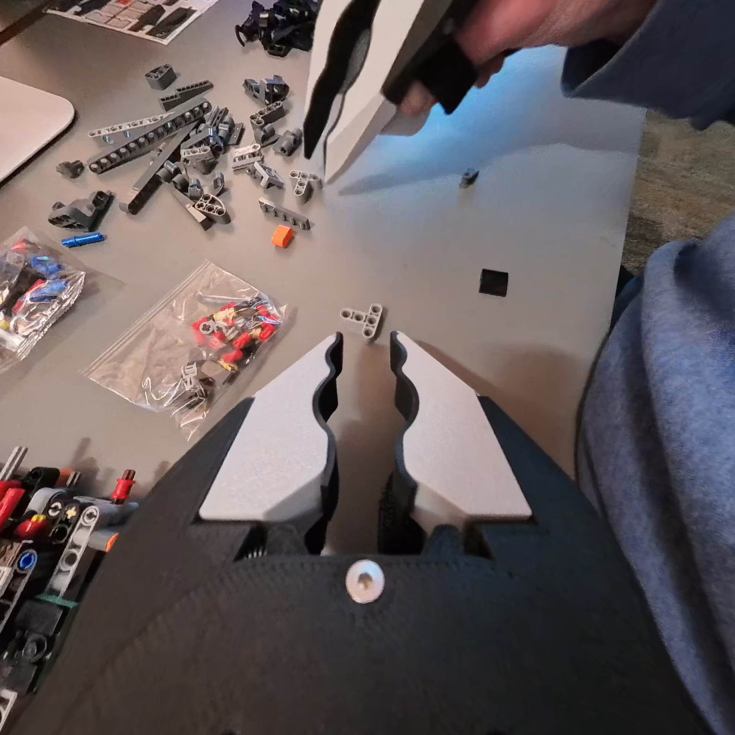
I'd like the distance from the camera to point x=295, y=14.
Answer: 28.9cm.
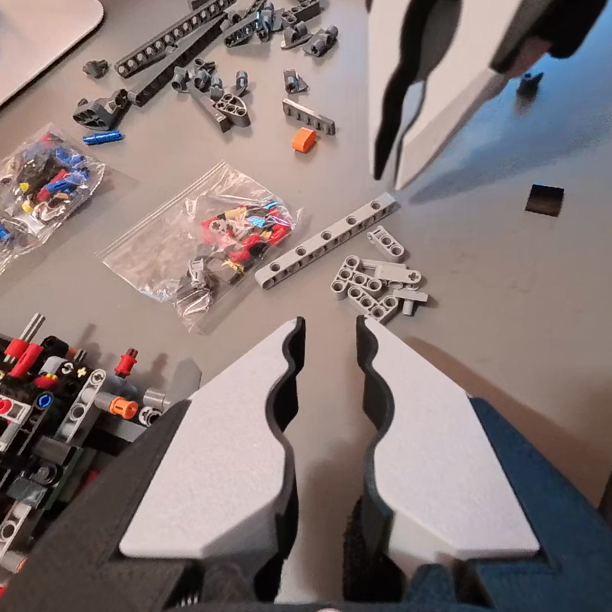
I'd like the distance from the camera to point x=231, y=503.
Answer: 6.6cm.
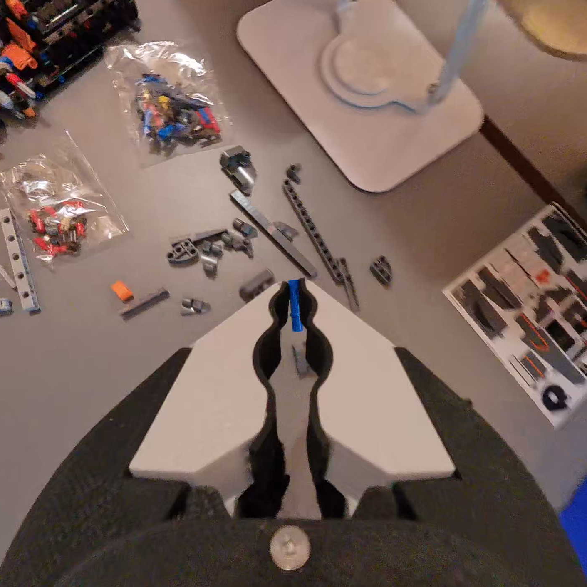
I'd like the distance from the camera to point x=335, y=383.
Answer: 8.2cm.
